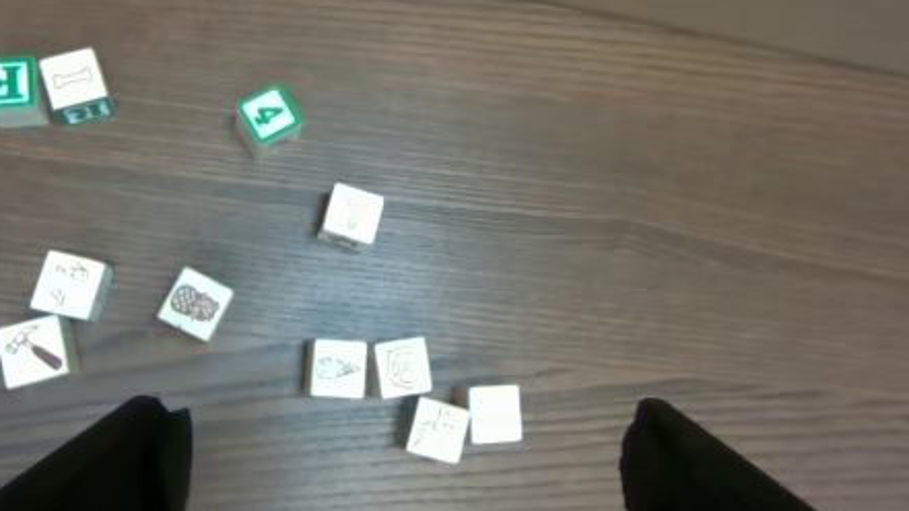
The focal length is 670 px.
For the pale wooden cube at pixel [38, 345] versus the green-edged cube at pixel [9, 104] in the camera frame, the vertical direction is down.
In image terms, to be aligned with the gripper, the green-edged cube at pixel [9, 104] must travel to the right.
As seen in the photo, from the gripper the pale wooden cube at pixel [38, 345] is off to the left.
